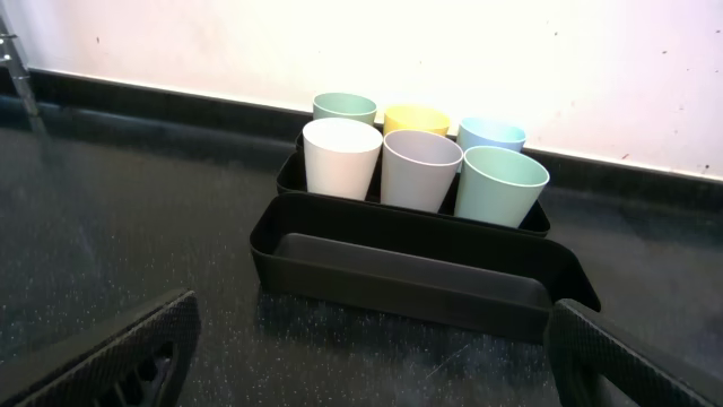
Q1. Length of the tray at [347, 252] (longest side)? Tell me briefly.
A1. around 10.5 inches

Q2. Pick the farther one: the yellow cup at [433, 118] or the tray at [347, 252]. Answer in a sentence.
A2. It's the yellow cup.

